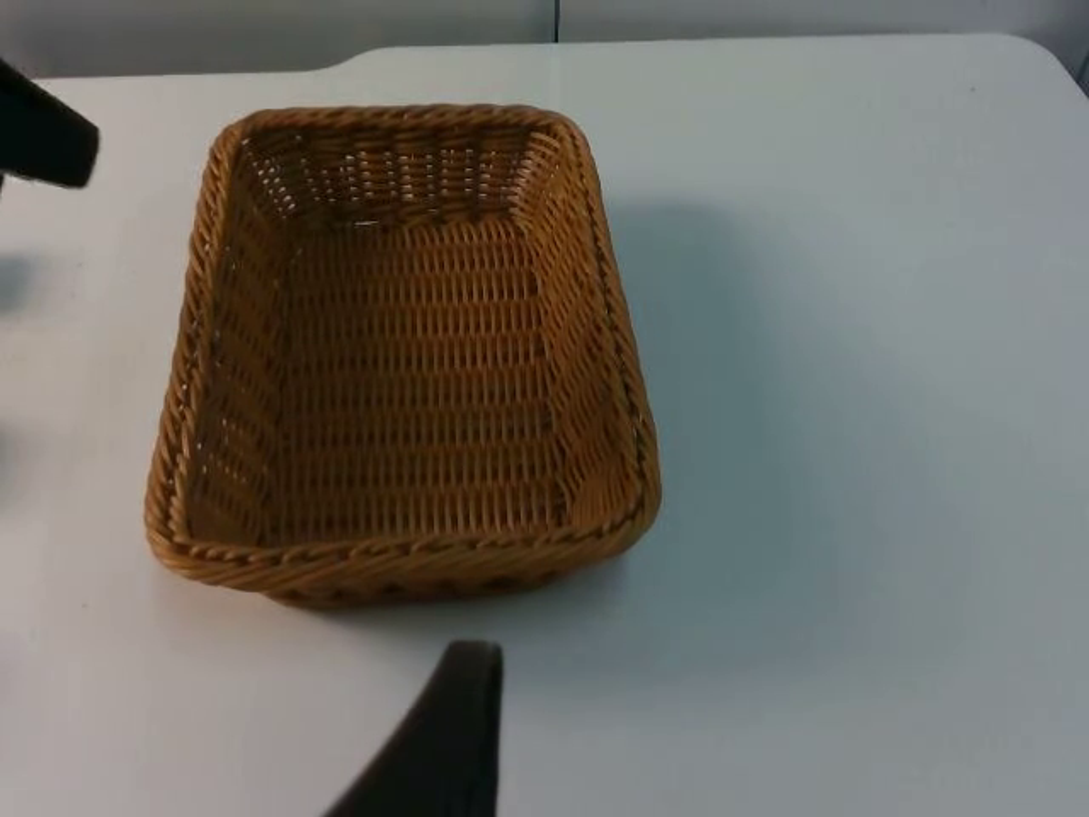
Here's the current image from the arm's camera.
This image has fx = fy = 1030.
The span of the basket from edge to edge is 0.193 meters.
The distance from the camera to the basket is 0.500 meters.
